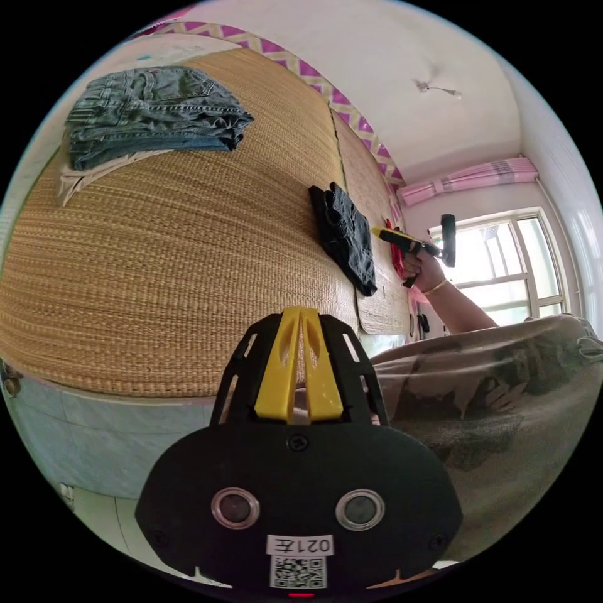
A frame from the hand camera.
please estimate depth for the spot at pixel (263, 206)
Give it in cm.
Around 40.0 centimetres

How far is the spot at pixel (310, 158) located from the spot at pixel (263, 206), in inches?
Around 16.9 inches

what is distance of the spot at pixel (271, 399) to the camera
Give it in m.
Around 0.066 metres

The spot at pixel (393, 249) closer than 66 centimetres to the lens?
No

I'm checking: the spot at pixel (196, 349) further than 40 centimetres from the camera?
No

